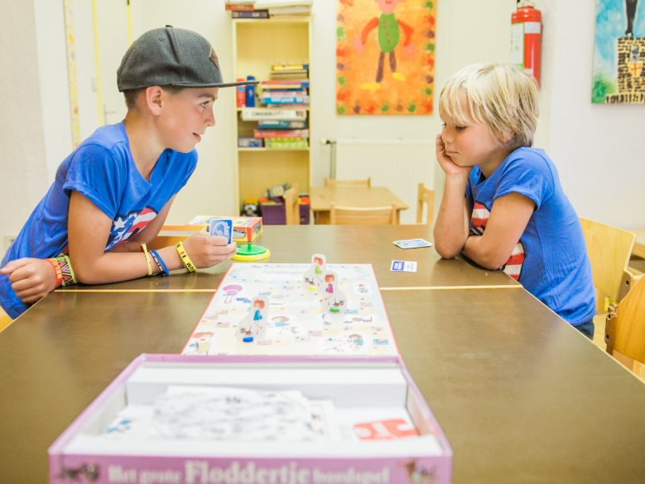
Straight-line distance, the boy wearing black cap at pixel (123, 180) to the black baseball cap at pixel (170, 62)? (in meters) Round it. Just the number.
0.3

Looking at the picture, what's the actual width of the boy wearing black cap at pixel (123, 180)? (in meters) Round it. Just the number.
0.4

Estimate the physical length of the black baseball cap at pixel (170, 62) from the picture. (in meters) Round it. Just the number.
0.3

